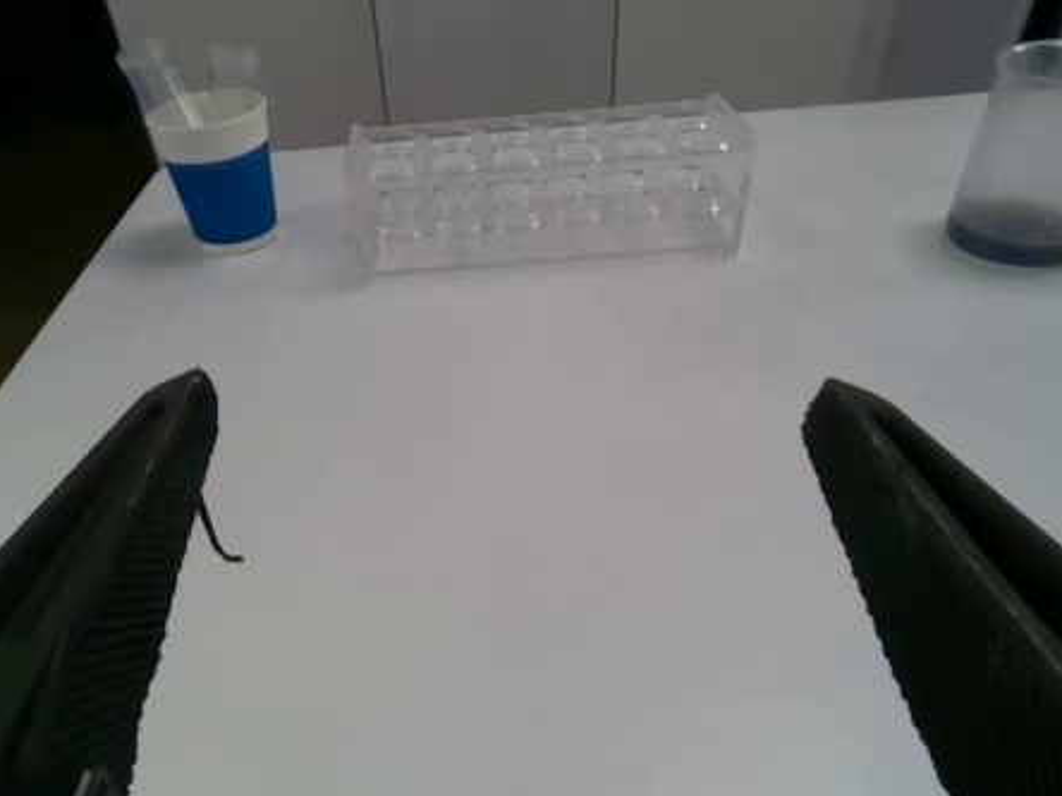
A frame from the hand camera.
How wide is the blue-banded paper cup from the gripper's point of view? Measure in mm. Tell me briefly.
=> The breadth of the blue-banded paper cup is about 65 millimetres.
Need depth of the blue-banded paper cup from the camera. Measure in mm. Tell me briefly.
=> The z-distance from the camera to the blue-banded paper cup is 488 millimetres.
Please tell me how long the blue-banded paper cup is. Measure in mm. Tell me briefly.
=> The length of the blue-banded paper cup is about 109 millimetres.
